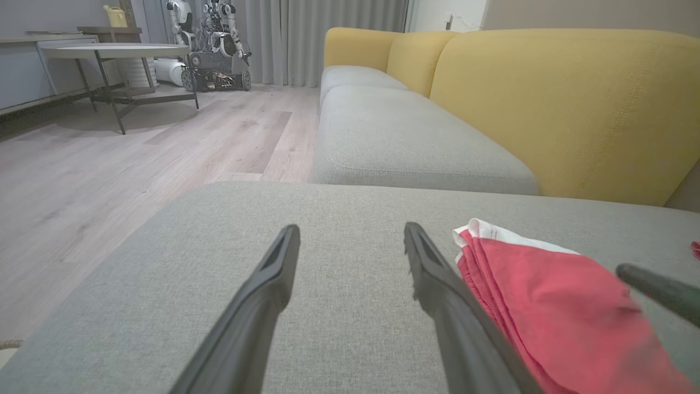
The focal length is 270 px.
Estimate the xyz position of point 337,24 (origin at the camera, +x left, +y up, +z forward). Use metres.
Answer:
(0.145, 2.200, 3.161)

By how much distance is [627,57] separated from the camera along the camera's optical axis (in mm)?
519

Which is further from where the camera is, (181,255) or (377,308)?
(181,255)

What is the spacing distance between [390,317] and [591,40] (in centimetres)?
83.0

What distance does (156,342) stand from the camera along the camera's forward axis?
0.204m

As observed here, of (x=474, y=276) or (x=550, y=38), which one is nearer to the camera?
(x=474, y=276)

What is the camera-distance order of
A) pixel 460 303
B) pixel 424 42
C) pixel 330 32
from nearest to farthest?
pixel 460 303
pixel 424 42
pixel 330 32

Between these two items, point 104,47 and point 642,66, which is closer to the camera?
point 642,66

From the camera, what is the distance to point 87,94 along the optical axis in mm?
1863

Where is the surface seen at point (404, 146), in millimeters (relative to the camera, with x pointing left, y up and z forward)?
(-139, 156, 677)

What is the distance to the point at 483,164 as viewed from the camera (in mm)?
652

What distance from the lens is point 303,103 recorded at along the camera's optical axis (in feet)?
8.616

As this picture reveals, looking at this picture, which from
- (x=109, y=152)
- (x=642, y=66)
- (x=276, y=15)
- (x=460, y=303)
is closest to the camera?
(x=460, y=303)

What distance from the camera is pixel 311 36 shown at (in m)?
3.214

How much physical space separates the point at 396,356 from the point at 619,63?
2.474 feet

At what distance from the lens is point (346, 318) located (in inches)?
9.01

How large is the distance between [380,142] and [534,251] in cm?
51.2

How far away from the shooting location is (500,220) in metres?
0.372

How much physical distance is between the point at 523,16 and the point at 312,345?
167.9cm

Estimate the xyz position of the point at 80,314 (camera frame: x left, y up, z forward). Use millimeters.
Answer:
(241, -95, 227)

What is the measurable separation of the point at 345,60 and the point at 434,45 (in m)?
1.319

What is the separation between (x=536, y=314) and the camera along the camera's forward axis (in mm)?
186

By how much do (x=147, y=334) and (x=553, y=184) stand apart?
2.765 feet
